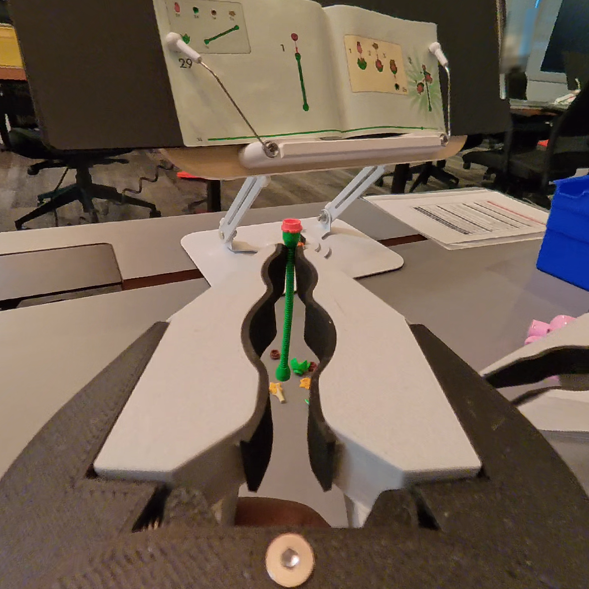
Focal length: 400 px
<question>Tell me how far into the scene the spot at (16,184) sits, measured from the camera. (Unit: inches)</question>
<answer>around 103.8 in</answer>
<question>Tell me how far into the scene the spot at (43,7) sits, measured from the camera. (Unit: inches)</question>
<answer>around 8.8 in</answer>
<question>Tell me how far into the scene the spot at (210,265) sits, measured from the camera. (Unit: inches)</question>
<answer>around 16.5 in</answer>
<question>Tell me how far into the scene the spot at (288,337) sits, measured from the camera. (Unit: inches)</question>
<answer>around 6.6 in</answer>
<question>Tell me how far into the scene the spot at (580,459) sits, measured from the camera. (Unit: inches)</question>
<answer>around 9.7 in</answer>
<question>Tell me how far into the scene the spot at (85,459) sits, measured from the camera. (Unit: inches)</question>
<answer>around 2.6 in</answer>
